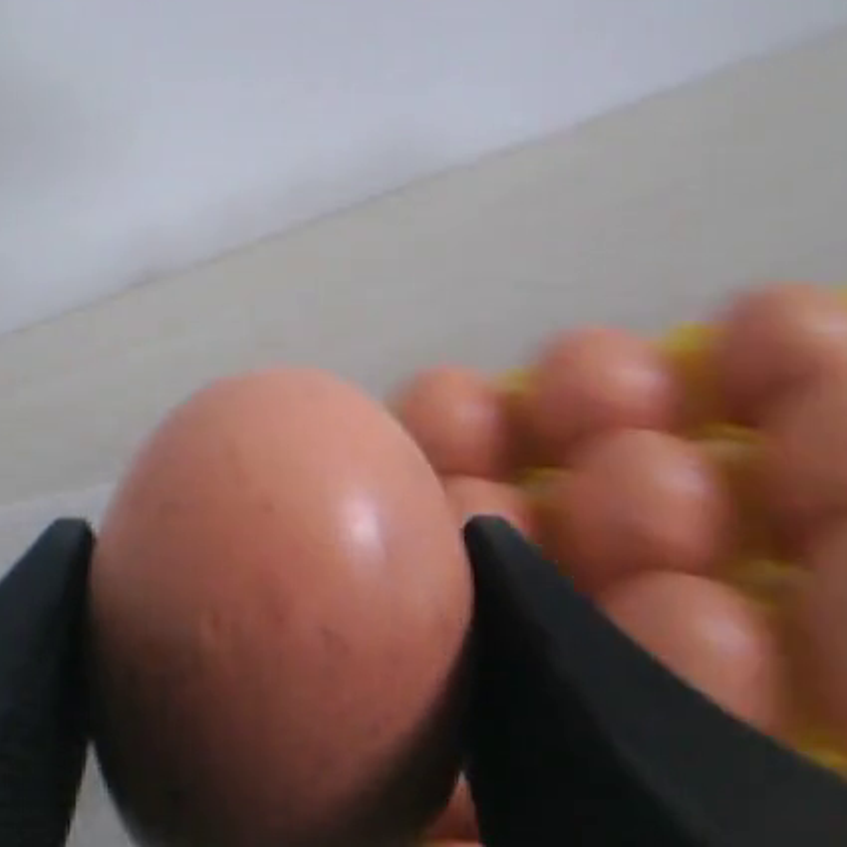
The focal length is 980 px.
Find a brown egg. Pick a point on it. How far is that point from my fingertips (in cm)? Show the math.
Where the fingertips would meet: at (280, 616), depth ≈ 12.0 cm
Brown egg: at (280, 596), depth ≈ 9.1 cm
Ahead = object depth − fingertip depth = 9.1 − 12.0 = -2.9 cm
Right of the fingertips ≈ 0.0 cm
Down from the fingertips ≈ -1.0 cm
Straight-line distance = √(ahead² + right² + down²) = √((-2.9)² + 0.0² + (-1.0)²) = 3.1 cm
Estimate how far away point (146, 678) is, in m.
0.094
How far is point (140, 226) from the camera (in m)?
0.556
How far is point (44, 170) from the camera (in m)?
0.531
